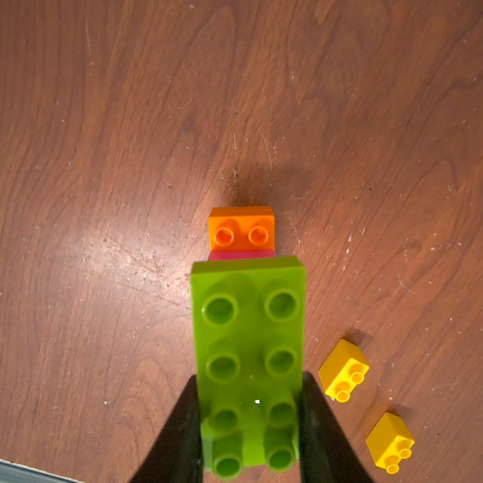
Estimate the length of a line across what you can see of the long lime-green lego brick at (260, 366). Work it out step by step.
True size ~ 3.1 cm
Opposite edges: (197, 370), (303, 365)
Size in the image = sqrt((303 - 197)**2 + (370 - 365)**2) = 106 px
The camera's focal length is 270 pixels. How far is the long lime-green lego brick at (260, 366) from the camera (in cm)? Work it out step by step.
Distance = focal length * true size / size in the image = 270 * 3.1 / 106 = 7.9 cm
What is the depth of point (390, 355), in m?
0.20
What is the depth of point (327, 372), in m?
0.19
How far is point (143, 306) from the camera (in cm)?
18.4
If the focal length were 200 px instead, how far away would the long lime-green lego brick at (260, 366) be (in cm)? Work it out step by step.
Distance = focal length * true size / size in the image = 200 * 3.1 / 106 = 5.8 cm
